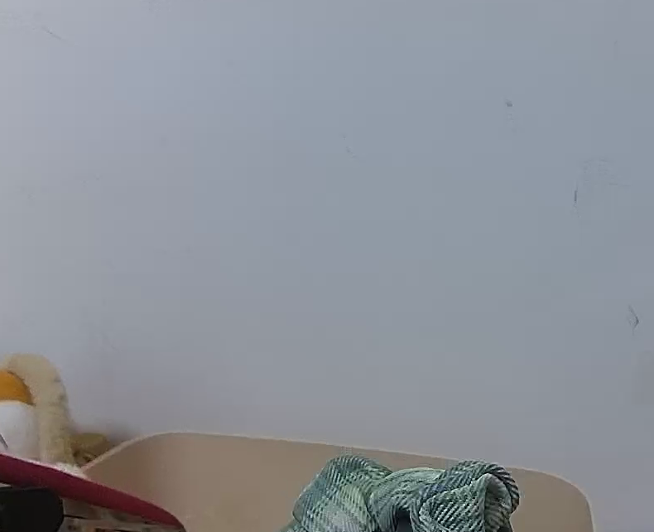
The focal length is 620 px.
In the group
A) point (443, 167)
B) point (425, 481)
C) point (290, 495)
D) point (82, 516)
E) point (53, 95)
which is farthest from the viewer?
point (53, 95)

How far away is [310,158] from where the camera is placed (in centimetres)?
43.7

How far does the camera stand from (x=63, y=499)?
0.675 feet

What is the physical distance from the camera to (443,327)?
1.406 ft

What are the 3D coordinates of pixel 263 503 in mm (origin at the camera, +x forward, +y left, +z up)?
(380, 45, -151)

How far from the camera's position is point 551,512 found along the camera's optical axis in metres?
0.295

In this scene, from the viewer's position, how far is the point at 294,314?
0.459 m

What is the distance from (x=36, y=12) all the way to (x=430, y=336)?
17.84 inches

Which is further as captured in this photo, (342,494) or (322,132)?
(322,132)

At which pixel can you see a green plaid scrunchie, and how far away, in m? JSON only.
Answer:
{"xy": [451, 522], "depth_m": 0.109}

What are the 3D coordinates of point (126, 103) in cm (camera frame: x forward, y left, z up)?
(47.3, 16.5, 13.5)

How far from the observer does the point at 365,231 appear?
1.425 ft

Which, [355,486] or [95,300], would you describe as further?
[95,300]

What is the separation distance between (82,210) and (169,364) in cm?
15.1

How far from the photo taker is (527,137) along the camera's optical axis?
393 millimetres

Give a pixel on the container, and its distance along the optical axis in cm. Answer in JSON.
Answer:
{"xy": [194, 481], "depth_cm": 39.4}

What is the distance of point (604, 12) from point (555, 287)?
19.7 cm

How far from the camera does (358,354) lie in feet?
1.473
